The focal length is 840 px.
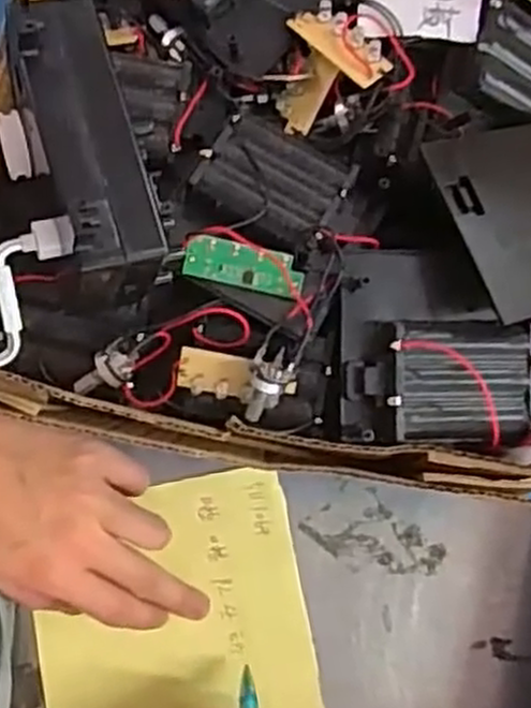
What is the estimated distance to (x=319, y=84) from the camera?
1.192ft

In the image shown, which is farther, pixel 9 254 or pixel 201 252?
pixel 201 252

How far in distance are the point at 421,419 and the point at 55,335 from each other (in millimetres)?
155

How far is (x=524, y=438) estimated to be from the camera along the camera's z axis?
1.091 ft

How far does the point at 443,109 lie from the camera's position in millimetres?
352

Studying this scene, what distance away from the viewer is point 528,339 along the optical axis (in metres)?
0.33

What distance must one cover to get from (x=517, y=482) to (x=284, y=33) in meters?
0.21

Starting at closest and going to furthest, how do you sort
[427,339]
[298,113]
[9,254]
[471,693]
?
1. [9,254]
2. [427,339]
3. [298,113]
4. [471,693]

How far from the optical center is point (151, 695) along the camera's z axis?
1.450 ft

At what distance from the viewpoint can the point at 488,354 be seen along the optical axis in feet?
1.09

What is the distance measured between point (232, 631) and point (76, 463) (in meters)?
0.13

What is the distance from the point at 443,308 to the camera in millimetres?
340

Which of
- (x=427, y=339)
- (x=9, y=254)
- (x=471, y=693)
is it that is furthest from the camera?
(x=471, y=693)

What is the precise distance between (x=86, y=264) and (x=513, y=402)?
174 mm

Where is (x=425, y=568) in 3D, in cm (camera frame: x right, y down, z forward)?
(8.7, 11.7, 46.1)

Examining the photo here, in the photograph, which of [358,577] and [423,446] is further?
[358,577]

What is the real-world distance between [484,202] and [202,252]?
113 mm

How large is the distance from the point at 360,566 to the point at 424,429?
0.515 ft

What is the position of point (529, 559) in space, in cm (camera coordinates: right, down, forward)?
(14.6, 11.3, 46.7)

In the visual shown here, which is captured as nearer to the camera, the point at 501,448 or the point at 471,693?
the point at 501,448

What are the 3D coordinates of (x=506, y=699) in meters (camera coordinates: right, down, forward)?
(0.128, 0.184, 0.451)

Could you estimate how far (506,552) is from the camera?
0.47 meters

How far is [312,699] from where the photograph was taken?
446 millimetres
